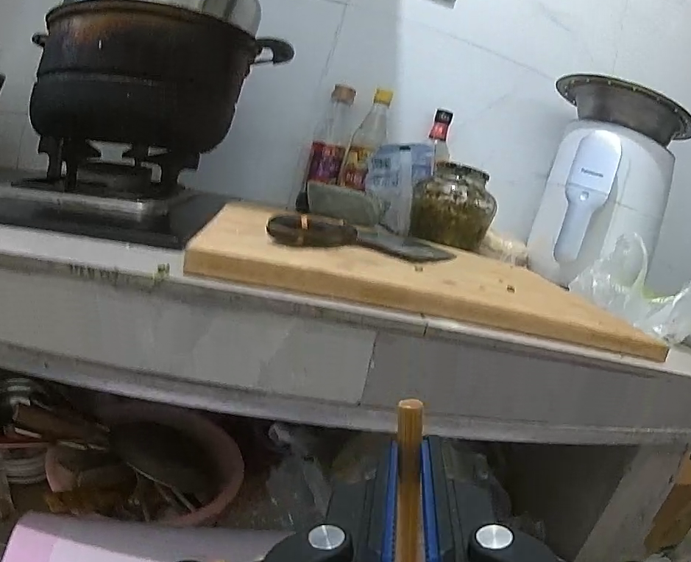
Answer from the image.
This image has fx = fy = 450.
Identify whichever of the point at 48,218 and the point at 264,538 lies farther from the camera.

the point at 264,538

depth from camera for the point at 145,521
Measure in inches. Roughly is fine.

16 inches

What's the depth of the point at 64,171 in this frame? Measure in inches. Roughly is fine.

20 inches

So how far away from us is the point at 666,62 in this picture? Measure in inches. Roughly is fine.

33 inches

